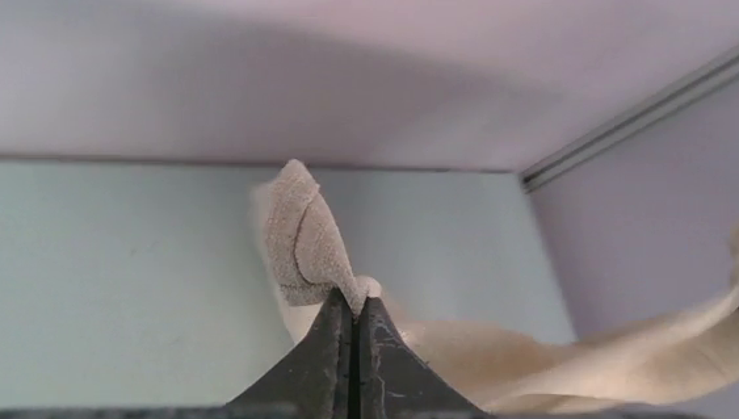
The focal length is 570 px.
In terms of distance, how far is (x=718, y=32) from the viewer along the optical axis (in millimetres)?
641

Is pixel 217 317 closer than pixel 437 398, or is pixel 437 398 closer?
pixel 437 398

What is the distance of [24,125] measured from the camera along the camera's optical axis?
0.456 metres

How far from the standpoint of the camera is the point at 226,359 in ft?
1.691

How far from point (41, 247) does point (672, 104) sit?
29.55 inches

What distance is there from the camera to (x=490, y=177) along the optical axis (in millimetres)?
856

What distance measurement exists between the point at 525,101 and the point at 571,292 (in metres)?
0.357

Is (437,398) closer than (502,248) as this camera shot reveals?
Yes

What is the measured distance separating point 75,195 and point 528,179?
0.674m

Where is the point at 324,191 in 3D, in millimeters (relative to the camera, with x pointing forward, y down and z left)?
(663, -21, 52)

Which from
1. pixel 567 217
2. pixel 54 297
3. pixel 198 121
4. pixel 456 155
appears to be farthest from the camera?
pixel 567 217

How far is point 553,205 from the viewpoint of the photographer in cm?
90.9

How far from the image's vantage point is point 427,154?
0.739 m

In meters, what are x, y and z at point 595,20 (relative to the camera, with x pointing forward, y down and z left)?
(0.544, -0.179, -0.214)

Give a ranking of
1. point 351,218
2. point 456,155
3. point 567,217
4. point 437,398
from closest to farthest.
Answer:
point 437,398 < point 351,218 < point 456,155 < point 567,217

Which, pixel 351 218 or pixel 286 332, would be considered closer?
pixel 286 332

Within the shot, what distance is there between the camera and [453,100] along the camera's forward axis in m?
0.625

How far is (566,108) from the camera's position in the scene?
2.387 ft

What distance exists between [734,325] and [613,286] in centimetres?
44.1

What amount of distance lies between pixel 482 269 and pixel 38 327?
527 mm

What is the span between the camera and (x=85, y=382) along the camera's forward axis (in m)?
0.443

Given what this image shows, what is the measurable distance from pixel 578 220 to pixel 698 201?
0.176m

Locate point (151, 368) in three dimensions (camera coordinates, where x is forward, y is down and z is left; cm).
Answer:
(47.6, 13.7, 18.8)
